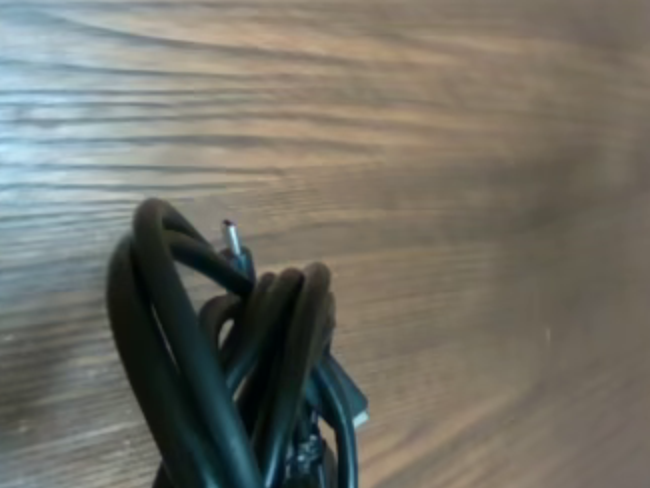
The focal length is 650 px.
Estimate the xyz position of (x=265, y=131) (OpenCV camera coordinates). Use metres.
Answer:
(-0.022, -0.040, 0.231)

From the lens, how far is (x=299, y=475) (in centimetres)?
8.6

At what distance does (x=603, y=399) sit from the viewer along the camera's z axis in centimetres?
36.2

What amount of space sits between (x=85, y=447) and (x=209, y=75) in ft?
0.416

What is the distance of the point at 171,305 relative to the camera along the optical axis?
7.9 centimetres

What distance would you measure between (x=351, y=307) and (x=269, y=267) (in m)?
0.042

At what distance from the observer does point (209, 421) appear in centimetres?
7.3

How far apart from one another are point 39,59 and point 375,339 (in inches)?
6.30

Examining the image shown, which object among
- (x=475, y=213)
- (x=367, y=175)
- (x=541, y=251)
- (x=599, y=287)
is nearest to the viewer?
(x=367, y=175)

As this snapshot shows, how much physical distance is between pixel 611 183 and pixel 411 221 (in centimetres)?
14.6

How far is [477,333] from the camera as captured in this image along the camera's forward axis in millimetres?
300

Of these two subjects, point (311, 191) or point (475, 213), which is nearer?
point (311, 191)

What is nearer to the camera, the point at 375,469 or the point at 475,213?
the point at 375,469

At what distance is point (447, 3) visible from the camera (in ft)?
0.929

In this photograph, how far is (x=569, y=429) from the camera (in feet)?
1.130

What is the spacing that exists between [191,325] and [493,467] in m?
0.267

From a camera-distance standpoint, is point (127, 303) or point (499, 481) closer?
point (127, 303)

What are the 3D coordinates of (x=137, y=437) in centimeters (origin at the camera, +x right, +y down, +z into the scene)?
(-6.1, 6.3, 20.4)

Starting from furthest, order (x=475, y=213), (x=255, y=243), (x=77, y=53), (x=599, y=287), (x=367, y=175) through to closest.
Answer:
(x=599, y=287), (x=475, y=213), (x=367, y=175), (x=255, y=243), (x=77, y=53)

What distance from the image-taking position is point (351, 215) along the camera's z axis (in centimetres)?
25.5

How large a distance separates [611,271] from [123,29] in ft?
0.927

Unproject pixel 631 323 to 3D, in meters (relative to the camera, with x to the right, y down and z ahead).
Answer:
(0.168, 0.044, 0.376)

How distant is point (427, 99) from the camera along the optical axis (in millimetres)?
278
